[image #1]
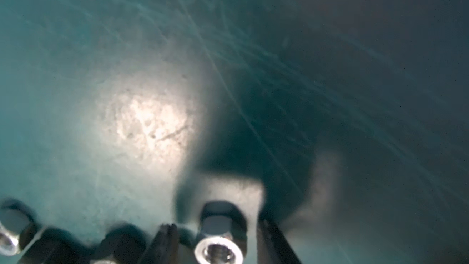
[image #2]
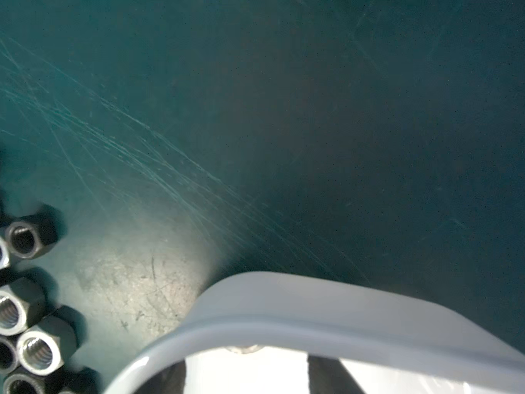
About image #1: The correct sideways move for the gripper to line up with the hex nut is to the left.
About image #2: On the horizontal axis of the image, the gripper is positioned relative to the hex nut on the right.
